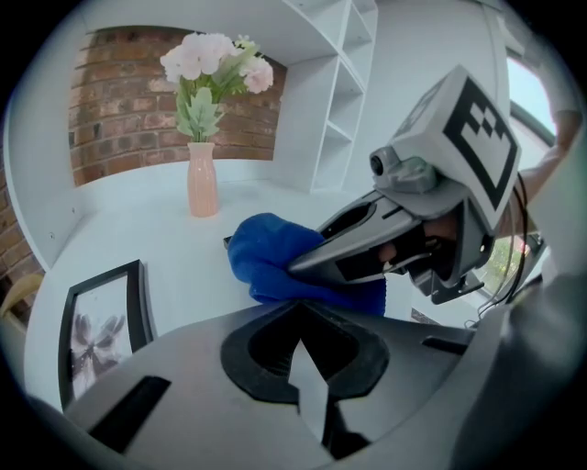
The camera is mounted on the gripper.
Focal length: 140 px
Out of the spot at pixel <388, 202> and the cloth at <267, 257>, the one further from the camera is the cloth at <267, 257>.
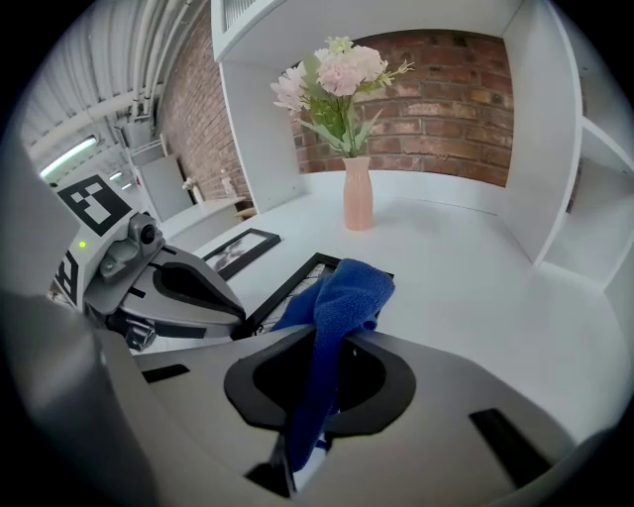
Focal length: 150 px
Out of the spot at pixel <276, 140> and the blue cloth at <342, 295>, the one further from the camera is the spot at pixel <276, 140>.
